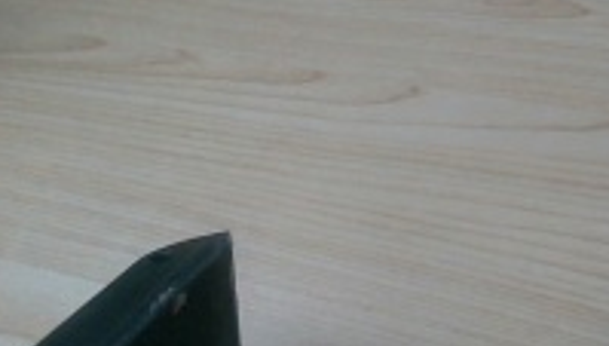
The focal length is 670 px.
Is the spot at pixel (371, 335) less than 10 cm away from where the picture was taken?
no
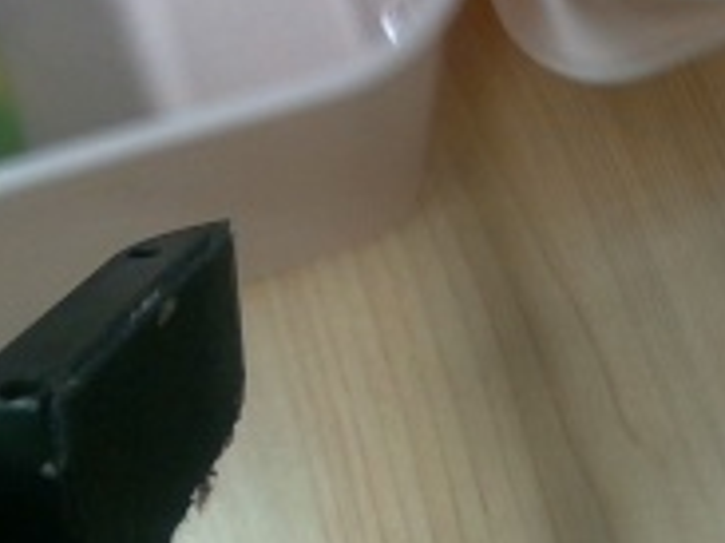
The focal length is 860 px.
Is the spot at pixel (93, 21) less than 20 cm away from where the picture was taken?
no
